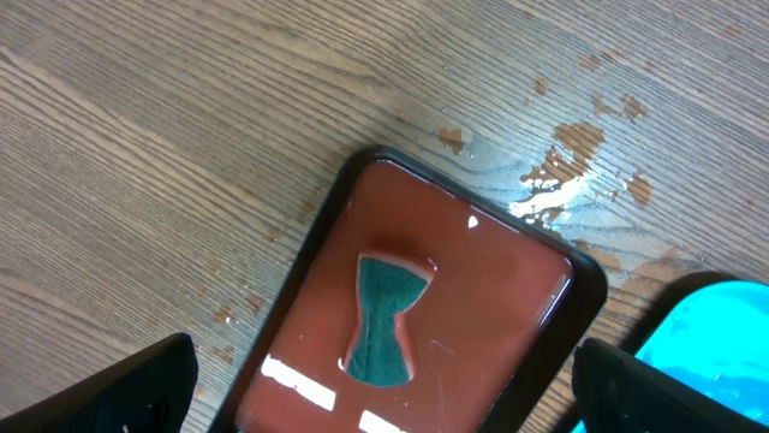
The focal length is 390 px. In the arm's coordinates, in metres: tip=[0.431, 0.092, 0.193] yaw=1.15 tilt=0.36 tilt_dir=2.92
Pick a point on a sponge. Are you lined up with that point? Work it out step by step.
Sponge: pixel (393, 278)
Where the gripper would land: (405, 237)
Offset right in the image ~ -0.007 m
Offset up in the image ~ -0.024 m
Image right, in the arm's axes = (cos(yaw), sin(yaw)) = (cos(1.15), sin(1.15)) = (0.408, 0.913)
Image up, in the arm's axes = (-sin(yaw), cos(yaw)) = (-0.913, 0.408)
Move = offset right * image right + offset up * image up = -0.007 * (0.408, 0.913) + (-0.024) * (-0.913, 0.408) = (0.019, -0.016) m
New position = tip + move = (0.431, 0.092) + (0.019, -0.016) = (0.450, 0.076) m
Distance to move = sqrt(0.019**2 + (-0.016)**2) = 0.025 m
Lined up (within 0.02 m)? 0.025 >= 0.02, so no
